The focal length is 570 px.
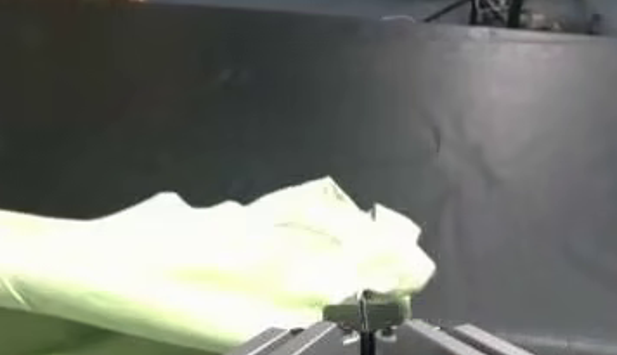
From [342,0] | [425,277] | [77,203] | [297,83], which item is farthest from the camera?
[342,0]

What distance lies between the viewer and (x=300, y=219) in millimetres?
317

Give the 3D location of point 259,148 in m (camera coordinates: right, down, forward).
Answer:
(-0.034, -0.021, 0.402)

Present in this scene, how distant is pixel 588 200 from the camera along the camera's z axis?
1.124 feet

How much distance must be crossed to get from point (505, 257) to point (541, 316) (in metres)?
0.042

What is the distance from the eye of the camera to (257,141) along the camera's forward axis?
0.410m

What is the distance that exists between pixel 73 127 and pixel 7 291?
0.675ft

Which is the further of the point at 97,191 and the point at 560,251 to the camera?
the point at 97,191

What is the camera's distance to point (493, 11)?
2.238 m

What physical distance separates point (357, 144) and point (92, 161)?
183mm

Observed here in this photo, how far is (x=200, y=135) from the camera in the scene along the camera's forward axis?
1.369 ft

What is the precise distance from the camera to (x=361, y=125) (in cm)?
42.0

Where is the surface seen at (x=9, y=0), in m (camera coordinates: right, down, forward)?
(-0.339, -0.201, 0.659)

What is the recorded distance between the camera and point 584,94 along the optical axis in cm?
44.6

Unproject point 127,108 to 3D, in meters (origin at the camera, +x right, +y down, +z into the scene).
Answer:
(-0.142, -0.054, 0.454)

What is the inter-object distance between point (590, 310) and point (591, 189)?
0.341ft

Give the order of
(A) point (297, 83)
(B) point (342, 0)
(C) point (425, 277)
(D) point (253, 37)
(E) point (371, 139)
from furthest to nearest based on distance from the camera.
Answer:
(B) point (342, 0) > (D) point (253, 37) > (A) point (297, 83) > (E) point (371, 139) > (C) point (425, 277)

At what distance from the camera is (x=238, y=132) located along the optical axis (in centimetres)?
42.0

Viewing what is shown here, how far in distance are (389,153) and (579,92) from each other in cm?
18.0

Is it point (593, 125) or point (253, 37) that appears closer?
point (593, 125)

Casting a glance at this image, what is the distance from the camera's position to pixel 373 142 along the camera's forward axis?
403 mm

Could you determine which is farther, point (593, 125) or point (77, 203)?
point (593, 125)

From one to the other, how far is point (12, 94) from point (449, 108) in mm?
356
